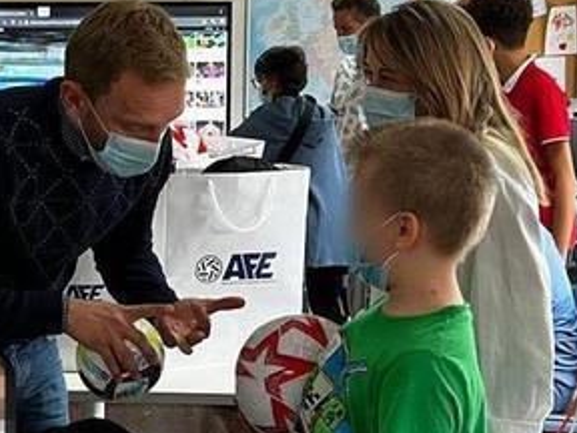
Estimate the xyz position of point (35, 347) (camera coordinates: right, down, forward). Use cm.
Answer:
(-41, 21, 239)

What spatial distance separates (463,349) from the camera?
1.88 m

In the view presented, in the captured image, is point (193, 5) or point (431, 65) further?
point (193, 5)

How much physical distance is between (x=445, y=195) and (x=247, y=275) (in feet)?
7.21

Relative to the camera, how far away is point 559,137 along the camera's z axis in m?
4.66

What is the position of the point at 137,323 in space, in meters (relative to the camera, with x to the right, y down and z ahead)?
(-0.24, 0.17, 2.36)

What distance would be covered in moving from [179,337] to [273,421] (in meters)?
0.27

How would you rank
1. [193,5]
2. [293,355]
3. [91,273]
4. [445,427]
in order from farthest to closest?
[193,5], [91,273], [293,355], [445,427]

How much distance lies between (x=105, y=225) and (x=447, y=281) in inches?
27.9

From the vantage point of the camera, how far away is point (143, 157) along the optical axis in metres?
2.28

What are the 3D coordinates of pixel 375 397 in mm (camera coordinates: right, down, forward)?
(105, 222, 1857)

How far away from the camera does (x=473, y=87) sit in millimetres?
2276

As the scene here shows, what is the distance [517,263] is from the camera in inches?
84.1

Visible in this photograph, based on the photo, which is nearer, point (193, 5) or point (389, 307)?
point (389, 307)

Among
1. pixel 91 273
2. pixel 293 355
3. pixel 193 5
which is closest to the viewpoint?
pixel 293 355

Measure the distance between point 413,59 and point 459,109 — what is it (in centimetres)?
10

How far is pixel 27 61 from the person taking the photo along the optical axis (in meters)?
9.75

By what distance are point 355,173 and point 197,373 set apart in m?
2.07

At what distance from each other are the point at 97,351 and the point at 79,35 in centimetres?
48

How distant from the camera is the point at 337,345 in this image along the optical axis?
202cm

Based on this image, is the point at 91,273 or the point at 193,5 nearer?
the point at 91,273

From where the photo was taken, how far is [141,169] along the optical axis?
7.56 feet

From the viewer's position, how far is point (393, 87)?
232 cm
